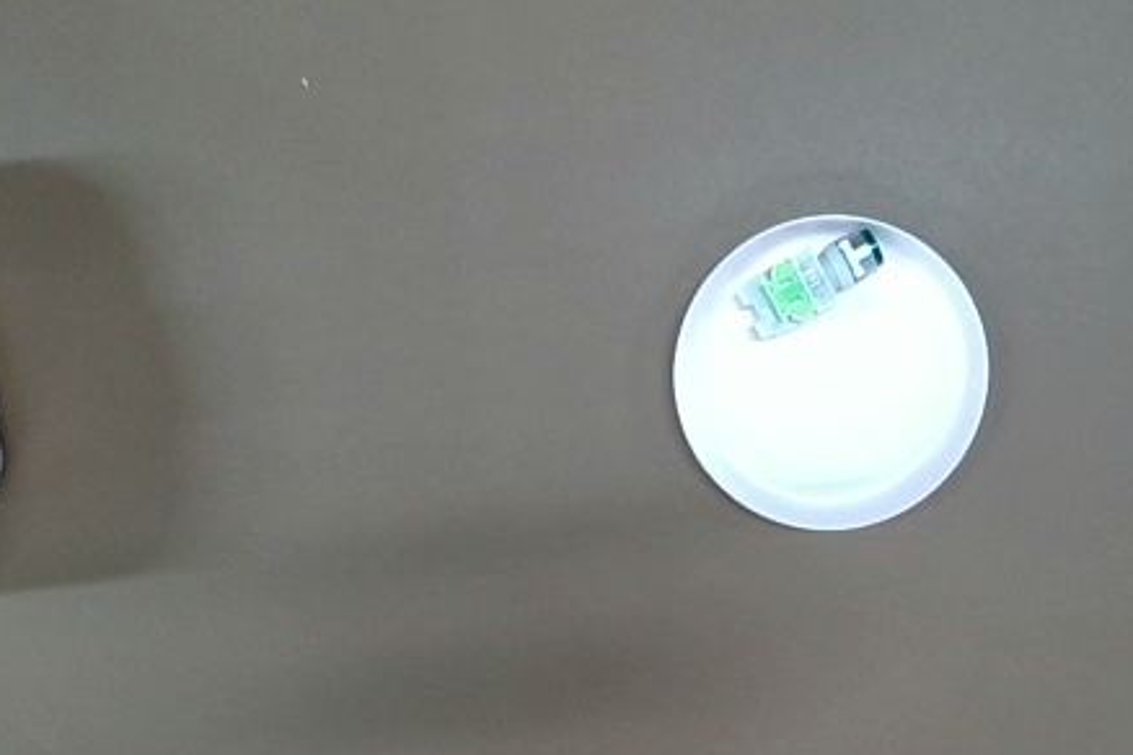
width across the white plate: 19 centimeters
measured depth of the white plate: 61 centimeters
